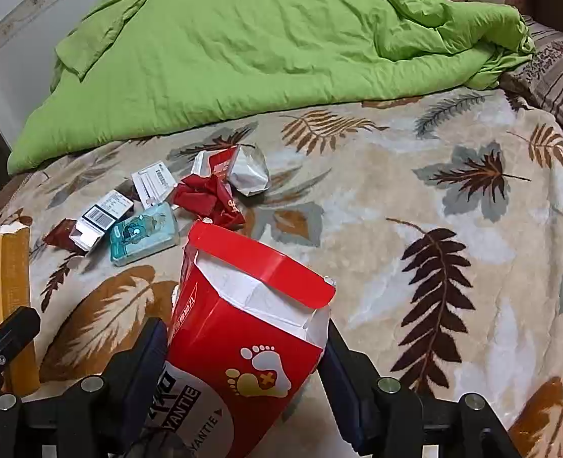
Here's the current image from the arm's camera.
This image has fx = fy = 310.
**Question:** As seen in the photo, which lies farther from the camera: the crumpled red wrapper at (210, 196) or the surface at (482, 249)?
**Answer:** the crumpled red wrapper at (210, 196)

**Question:** As seen in the photo, which lies farther from the camera: the surface at (51, 208) or the foil pouch at (237, 165)?
**Answer:** the surface at (51, 208)

**Question:** As seen in the photo, which lies farther from the camera: the surface at (139, 350) or the teal packet at (142, 240)?
**Answer:** the teal packet at (142, 240)

**Question:** As seen in the photo, which lies farther from the camera: the surface at (19, 260) or the surface at (403, 2)?
**Answer:** the surface at (403, 2)

**Question:** As seen in the photo, which lies farther from the camera: the surface at (169, 387) or the surface at (113, 253)?
**Answer:** the surface at (113, 253)

